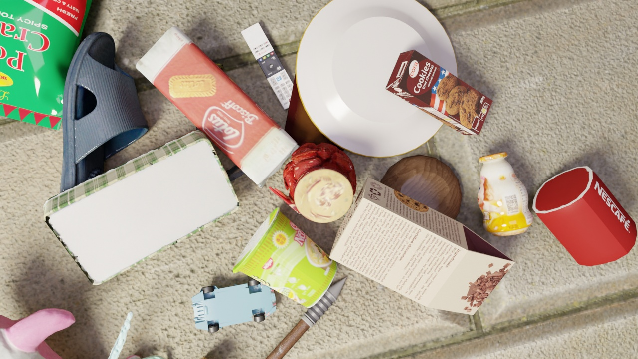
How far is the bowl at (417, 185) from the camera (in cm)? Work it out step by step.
Edges: (386, 171), (460, 208)
True size ≈ 11.3 cm
Size in pixels = √((460 - 386)² + (208 - 171)²) = 83 px
Focal length ≈ 460 px
Distance from the camera = focal length × true size / size in pixels = 460 × 11.3 / 83 = 62.6 cm
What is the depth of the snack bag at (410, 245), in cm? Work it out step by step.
Edges: (345, 217), (492, 291)
True size ≈ 21.0 cm
Size in pixels = √((492 - 345)² + (291 - 217)²) = 165 px
Distance from the camera = focal length × true size / size in pixels = 460 × 21.0 / 165 = 58.5 cm
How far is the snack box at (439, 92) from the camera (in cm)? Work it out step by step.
Edges: (394, 65), (486, 118)
True size ≈ 13.9 cm
Size in pixels = √((486 - 394)² + (118 - 65)²) = 106 px
Distance from the camera = focal length × true size / size in pixels = 460 × 13.9 / 106 = 60.3 cm
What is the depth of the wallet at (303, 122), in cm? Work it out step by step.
Edges: (295, 76), (337, 145)
True size ≈ 11.2 cm
Size in pixels = √((337 - 295)² + (145 - 76)²) = 81 px
Distance from the camera = focal length × true size / size in pixels = 460 × 11.2 / 81 = 63.6 cm
